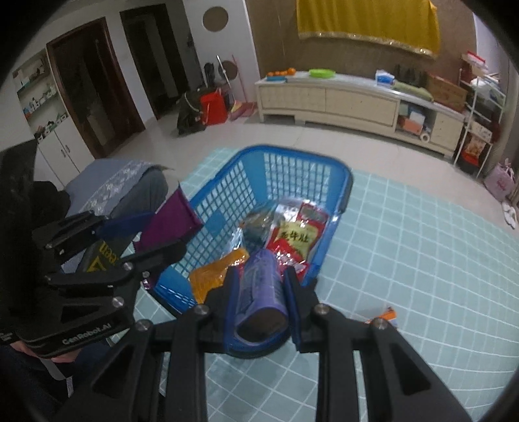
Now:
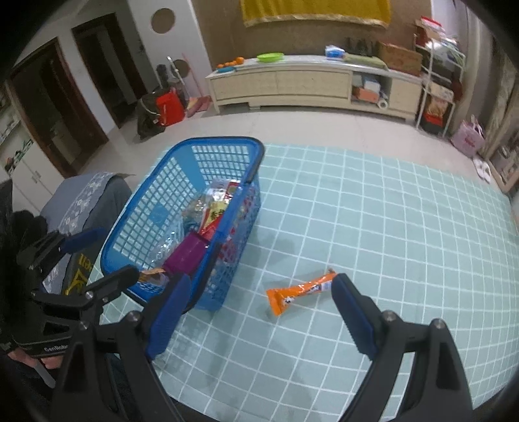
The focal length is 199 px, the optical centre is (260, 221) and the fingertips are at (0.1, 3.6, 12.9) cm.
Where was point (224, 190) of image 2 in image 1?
[296, 210]
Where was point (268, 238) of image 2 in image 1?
[332, 267]
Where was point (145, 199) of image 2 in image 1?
[205, 204]
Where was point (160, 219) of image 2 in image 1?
[216, 228]
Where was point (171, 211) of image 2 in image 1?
[228, 221]
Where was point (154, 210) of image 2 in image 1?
[211, 217]
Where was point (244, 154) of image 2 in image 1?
[324, 174]
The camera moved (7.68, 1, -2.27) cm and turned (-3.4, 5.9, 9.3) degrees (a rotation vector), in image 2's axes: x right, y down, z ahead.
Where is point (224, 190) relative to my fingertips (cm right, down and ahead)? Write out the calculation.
Match in image 1: (296, 210)
Lens distortion: small
With the camera's turn undone = (296, 210) rotated by (3.4, -5.9, -9.3) degrees = (272, 194)
Shift in x = 272 - 224 = 48 px
Pixels from centre = 272 - 260 = 12 px
Depth = (focal length × move right - pixels from centre × move ahead) / shift = (199 × 7.68 - 12 × (-2.27)) / 48 = (1528.32 - (-27.24)) / 48 = 1555.56 / 48 = 32.4 cm
Right of the camera = (x - centre x) × depth / focal length = (224 - 260) × 32.4 / 199 = -5.9 cm
Down from the camera = (y - centre y) × depth / focal length = (190 - 221) × 32.4 / 199 = -5.0 cm
Offset = (right, down, depth) - fingertips = (-5.9, -5.0, 32.4) - (0.1, 3.6, 12.9) = (-6.0, -8.6, 19.5) cm
Between the fingers? no
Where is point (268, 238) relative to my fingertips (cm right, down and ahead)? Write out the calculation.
Match in image 1: (332, 267)
Lens distortion: too large to triangulate
Depth by eye ≈ 32.6 cm
Right of the camera = (x - centre x) × depth / focal length = (268 - 260) × 32.6 / 199 = 1.3 cm
Down from the camera = (y - centre y) × depth / focal length = (238 - 221) × 32.6 / 199 = 2.8 cm
Offset = (right, down, depth) - fingertips = (1.3, 2.8, 32.6) - (0.1, 3.6, 12.9) = (1.2, -0.8, 19.7) cm
Between the fingers? no
